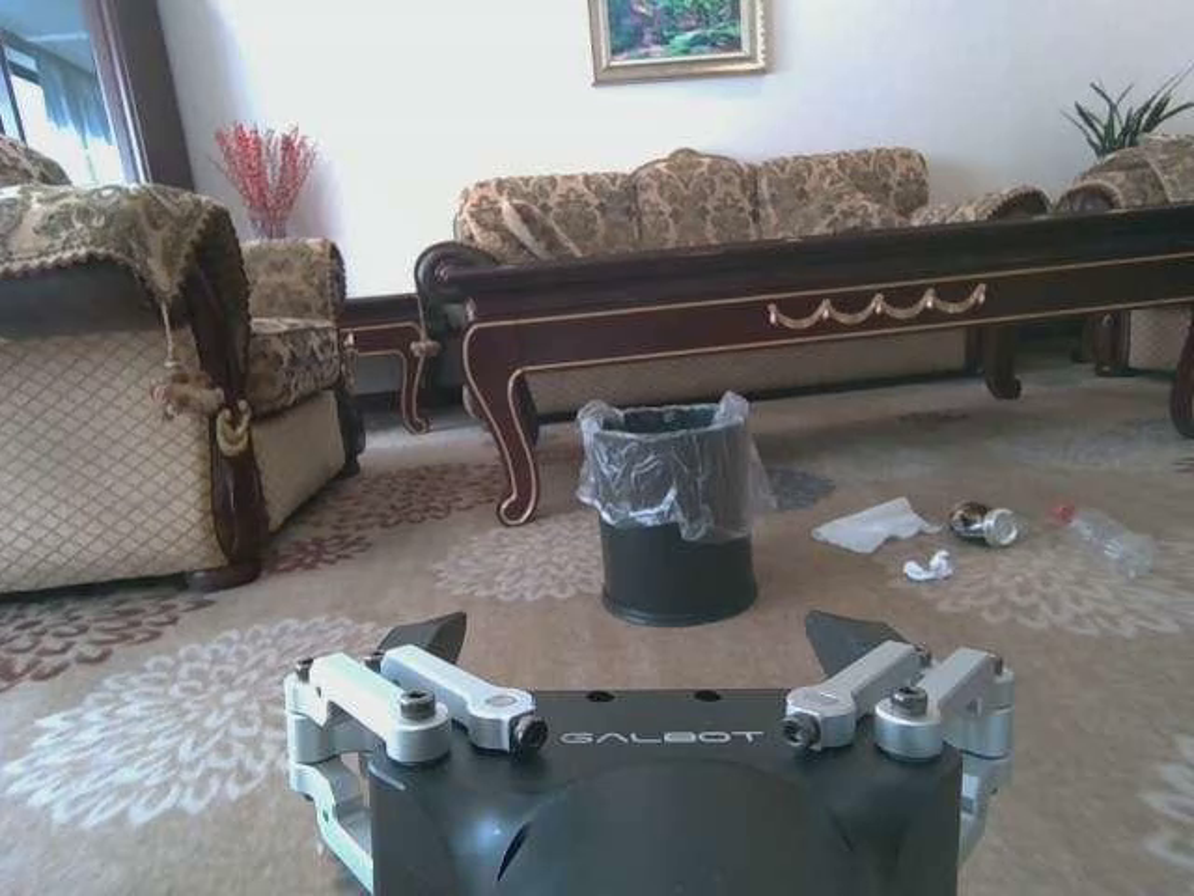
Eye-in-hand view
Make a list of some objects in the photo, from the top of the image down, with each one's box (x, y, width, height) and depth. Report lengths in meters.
framed painting: [590, 0, 177, 84]; 3.271 m
green potted plant: [1065, 69, 129, 90]; 3.314 m
red decorative plant: [216, 123, 101, 116]; 3.152 m
patterned sofa: [1056, 136, 138, 235]; 2.313 m
patterned sofa: [0, 138, 364, 454]; 1.076 m
patterned sofa: [455, 147, 593, 267]; 3.147 m
dark wooden coffee table: [418, 205, 776, 320]; 1.496 m
wooden side table: [341, 293, 99, 142]; 2.628 m
white plastic bag: [576, 392, 200, 149]; 0.943 m
black trash can: [578, 396, 193, 231]; 0.945 m
crumpled white tissue: [812, 497, 128, 57]; 1.233 m
metal drink can: [950, 502, 70, 45]; 1.150 m
clear plastic bottle: [1054, 504, 103, 75]; 0.971 m
crumpled white tissue: [903, 551, 52, 31]; 1.054 m

